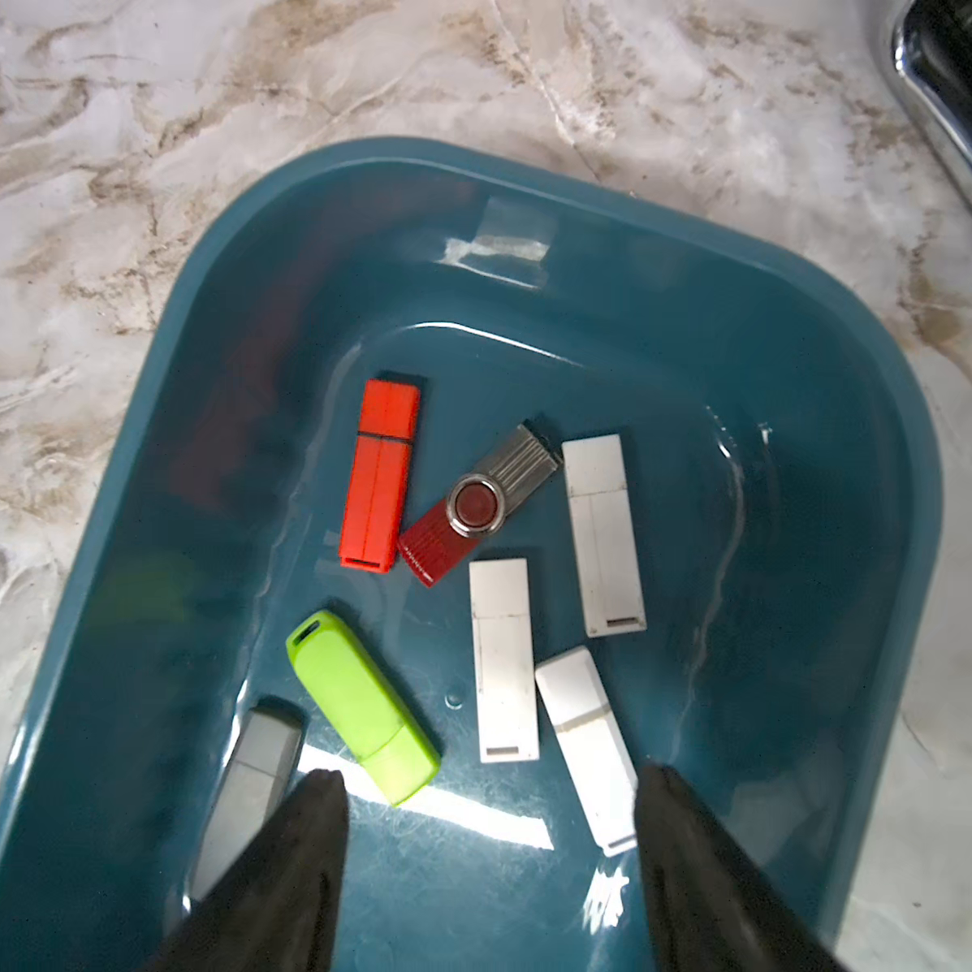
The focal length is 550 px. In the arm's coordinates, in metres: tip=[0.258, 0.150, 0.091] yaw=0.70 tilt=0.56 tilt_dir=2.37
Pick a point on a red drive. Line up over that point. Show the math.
Red drive: at (389, 411)
Spot straight below the gripper: (513, 690)
Offset right in the image ~ -0.039 m
Offset up in the image ~ 0.078 m
Image right, in the arm's axes = (cos(yaw), sin(yaw)) = (cos(0.70), sin(0.70)) = (0.765, 0.644)
Image up, in the arm's axes = (-sin(yaw), cos(yaw)) = (-0.644, 0.765)
Move = offset right * image right + offset up * image up = -0.039 * (0.765, 0.644) + 0.078 * (-0.644, 0.765) = (-0.080, 0.035) m
New position = tip + move = (0.258, 0.150) + (-0.080, 0.035) = (0.178, 0.185) m
Length of the move = sqrt((-0.080)**2 + 0.035**2) = 0.087 m
Already lined up (within 0.02 m)? 0.087 >= 0.02, so no
